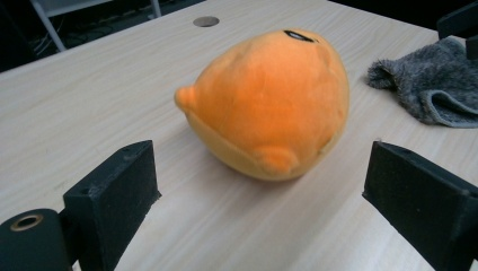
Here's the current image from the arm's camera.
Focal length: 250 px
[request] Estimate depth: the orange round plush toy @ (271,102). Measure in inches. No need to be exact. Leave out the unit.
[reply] 6
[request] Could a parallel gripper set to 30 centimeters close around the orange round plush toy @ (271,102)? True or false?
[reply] true
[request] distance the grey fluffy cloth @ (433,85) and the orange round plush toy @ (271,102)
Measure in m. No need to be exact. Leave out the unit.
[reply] 0.25
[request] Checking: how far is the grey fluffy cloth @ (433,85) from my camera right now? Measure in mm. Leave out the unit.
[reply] 289
